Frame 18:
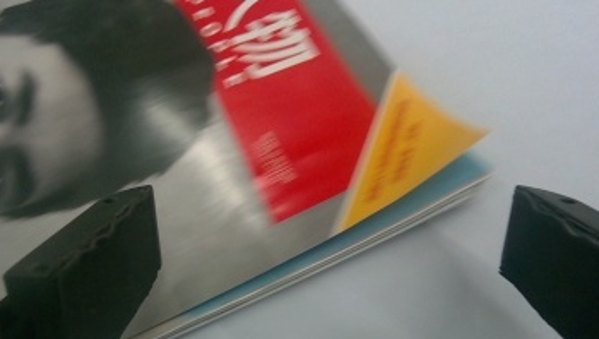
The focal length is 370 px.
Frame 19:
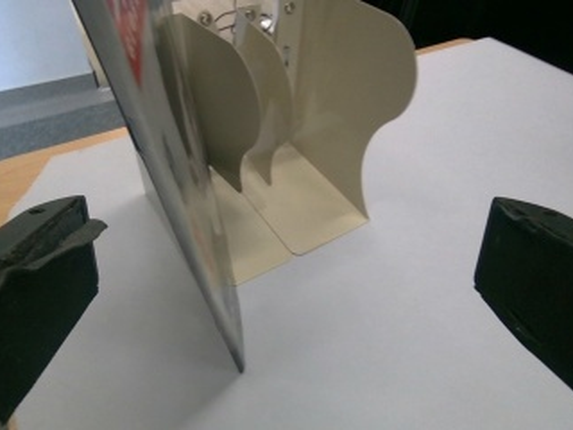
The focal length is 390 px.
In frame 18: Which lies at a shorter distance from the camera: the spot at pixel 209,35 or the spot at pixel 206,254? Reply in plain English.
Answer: I'd say the spot at pixel 206,254.
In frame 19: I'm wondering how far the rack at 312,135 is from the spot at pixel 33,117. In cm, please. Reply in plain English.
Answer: Approximately 154.0 cm.
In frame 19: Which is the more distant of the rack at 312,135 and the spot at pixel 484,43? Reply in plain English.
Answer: Looks like the spot at pixel 484,43.
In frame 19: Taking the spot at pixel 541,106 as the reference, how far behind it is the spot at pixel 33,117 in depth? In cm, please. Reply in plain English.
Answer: Depth difference is 95.0 cm.
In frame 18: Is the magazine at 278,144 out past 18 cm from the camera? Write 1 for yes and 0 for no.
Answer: 0
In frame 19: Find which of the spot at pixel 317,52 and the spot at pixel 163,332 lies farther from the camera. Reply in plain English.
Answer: The spot at pixel 317,52 lies farther out.
